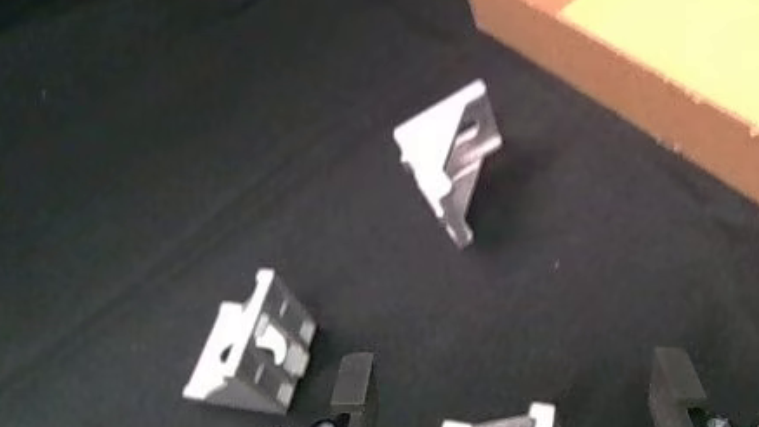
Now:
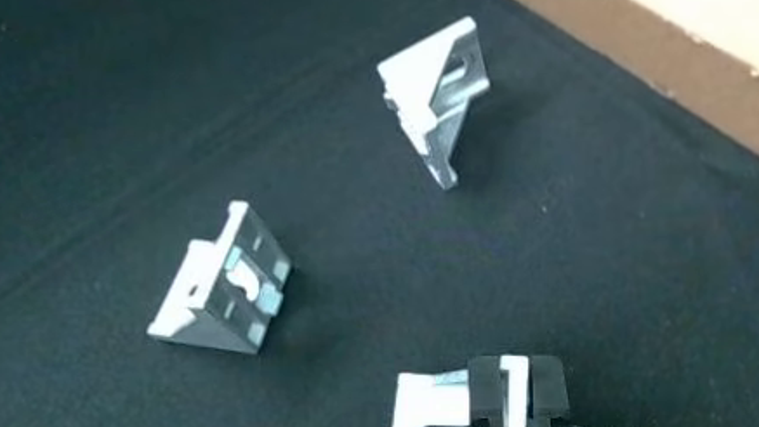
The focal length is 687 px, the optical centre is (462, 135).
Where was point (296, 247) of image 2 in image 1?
[320, 308]
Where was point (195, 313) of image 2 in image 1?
[227, 380]
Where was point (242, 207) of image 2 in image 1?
[268, 275]
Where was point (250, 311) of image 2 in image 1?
[279, 373]
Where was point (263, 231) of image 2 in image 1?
[288, 297]
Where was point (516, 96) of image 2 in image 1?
[528, 151]
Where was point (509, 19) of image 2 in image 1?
[519, 76]
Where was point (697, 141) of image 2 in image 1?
[703, 194]
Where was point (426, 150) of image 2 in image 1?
[442, 212]
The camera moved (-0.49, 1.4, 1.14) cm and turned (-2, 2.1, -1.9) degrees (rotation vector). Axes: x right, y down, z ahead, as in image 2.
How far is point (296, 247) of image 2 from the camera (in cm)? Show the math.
In image 1: (320, 308)
Lens distortion: small
Corrected for the turn = (320, 308) rotated by (2, -2.1, 1.9) degrees = (290, 279)
Disparity in y = 279 - 247 = 32 px
Pixels from centre = 279 - 135 = 144 px
Depth = (focal length · move down - pixels from centre · move ahead) / disparity = (687 · 1.4 - 144 · 1.14) / 32 = (961.8 - 164.16) / 32 = 797.64 / 32 = 24.9 cm
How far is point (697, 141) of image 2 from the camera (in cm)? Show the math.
In image 1: (703, 194)
Lens distortion: small
Corrected for the turn = (703, 194) rotated by (2, -2.1, 1.9) degrees = (673, 177)
Disparity in y = 177 - 141 = 36 px
Pixels from centre = 177 - 135 = 42 px
Depth = (focal length · move down - pixels from centre · move ahead) / disparity = (687 · 1.4 - 42 · 1.14) / 36 = (961.8 - 47.88) / 36 = 913.92 / 36 = 25.4 cm
